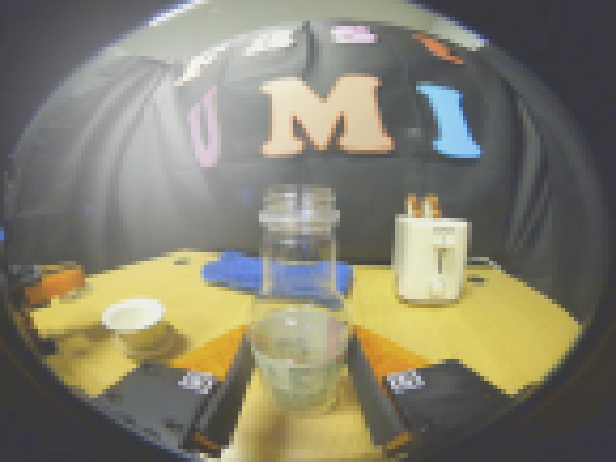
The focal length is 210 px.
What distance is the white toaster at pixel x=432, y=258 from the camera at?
about 11.3 inches

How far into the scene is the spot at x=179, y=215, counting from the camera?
about 28.6 inches

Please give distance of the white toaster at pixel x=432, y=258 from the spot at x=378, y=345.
about 9.7 inches

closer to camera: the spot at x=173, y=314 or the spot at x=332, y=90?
the spot at x=173, y=314

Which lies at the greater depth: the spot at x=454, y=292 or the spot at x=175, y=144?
the spot at x=175, y=144

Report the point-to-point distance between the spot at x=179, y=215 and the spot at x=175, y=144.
about 14.4 inches

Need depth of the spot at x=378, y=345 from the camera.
about 4.0 inches

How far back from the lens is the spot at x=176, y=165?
about 27.1 inches

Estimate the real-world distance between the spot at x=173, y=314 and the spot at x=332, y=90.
about 28.5 inches

